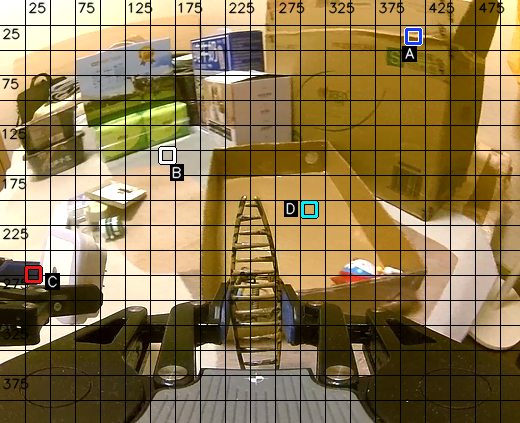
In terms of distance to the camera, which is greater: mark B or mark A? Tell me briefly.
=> Mark B is deeper.
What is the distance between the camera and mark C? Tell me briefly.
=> The depth is 163 mm.
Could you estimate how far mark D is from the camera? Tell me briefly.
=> Estimated at 439 mm.
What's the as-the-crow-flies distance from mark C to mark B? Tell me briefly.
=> It's about 543 mm.
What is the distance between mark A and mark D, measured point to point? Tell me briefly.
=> Estimated: 306 mm.
